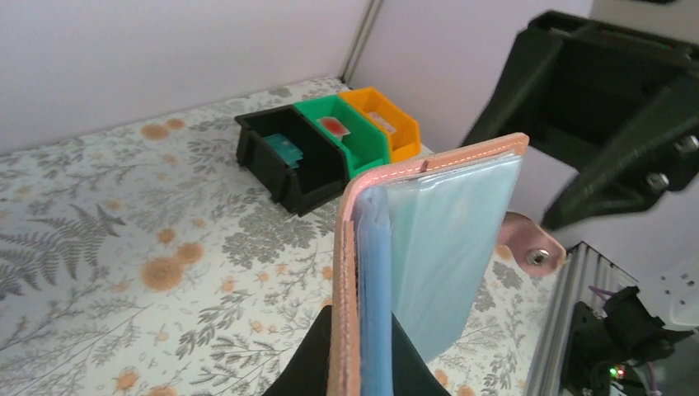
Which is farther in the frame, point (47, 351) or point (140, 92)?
point (140, 92)

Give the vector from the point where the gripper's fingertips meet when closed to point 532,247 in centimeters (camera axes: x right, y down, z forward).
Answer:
(7.3, -1.4, 5.1)

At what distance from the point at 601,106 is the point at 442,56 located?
731 mm

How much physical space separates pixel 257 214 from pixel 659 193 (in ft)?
1.552

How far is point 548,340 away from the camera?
577 mm

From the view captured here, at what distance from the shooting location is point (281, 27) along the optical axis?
0.695 meters

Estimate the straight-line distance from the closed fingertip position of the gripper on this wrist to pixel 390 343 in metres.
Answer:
0.028

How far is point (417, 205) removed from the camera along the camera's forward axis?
10.1 centimetres

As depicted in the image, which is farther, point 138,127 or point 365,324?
point 138,127

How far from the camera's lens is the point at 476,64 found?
79.9 centimetres

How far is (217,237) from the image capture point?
1.595 feet

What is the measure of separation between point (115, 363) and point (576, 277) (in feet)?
2.567

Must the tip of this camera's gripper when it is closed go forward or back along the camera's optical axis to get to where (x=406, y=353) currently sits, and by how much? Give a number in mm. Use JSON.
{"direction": "back", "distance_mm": 30}

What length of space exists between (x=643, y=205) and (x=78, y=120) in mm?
638

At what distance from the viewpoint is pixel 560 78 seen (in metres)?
0.175

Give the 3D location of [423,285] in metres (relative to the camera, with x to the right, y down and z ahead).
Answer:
(0.024, 0.030, 0.121)

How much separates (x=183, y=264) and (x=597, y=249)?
85.8cm

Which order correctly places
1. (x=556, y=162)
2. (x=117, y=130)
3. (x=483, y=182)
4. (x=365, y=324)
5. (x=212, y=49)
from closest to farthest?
(x=365, y=324), (x=483, y=182), (x=117, y=130), (x=212, y=49), (x=556, y=162)

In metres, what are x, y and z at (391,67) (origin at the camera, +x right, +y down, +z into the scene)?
(0.103, -0.334, 0.919)

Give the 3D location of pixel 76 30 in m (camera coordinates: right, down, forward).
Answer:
(-0.336, -0.203, 0.432)

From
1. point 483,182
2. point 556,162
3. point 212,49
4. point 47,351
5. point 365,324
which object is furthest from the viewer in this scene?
point 556,162

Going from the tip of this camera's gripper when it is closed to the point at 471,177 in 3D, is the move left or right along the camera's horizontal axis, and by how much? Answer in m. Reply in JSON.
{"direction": "right", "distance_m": 0.035}

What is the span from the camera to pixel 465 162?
0.111m

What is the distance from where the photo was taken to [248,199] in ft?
1.811

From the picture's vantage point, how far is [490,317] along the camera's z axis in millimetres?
566

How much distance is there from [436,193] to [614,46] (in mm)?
122

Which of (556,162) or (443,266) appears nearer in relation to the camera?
(443,266)
